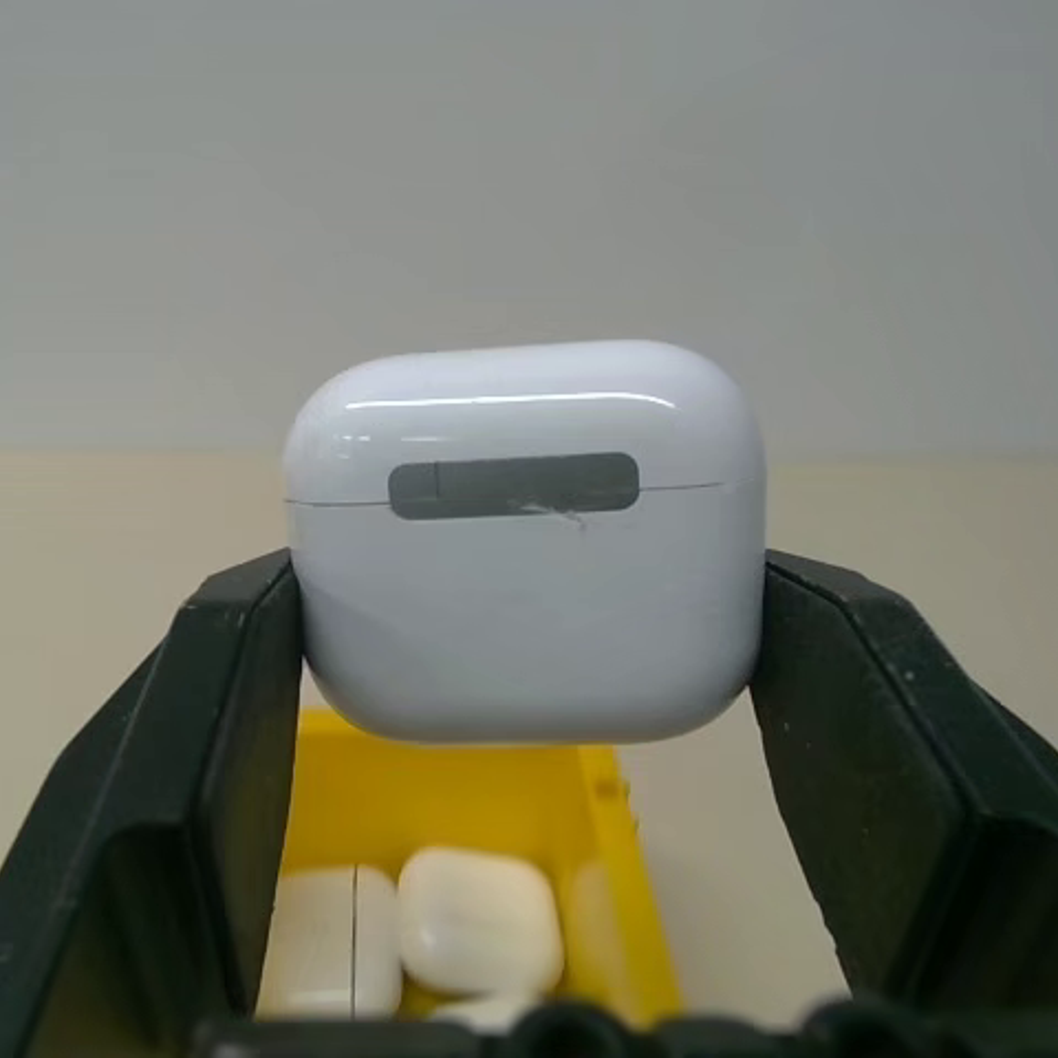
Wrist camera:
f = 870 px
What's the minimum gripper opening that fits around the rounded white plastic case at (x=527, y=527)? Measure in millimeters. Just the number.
47
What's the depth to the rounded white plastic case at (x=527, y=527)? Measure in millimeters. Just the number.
85
